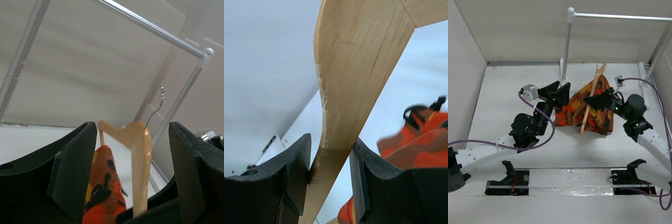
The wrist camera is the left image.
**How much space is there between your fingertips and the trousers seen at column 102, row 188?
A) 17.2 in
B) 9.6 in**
B)

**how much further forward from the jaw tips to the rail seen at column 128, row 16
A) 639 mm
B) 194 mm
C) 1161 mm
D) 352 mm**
D)

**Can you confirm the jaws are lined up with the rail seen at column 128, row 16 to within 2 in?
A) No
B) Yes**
A)

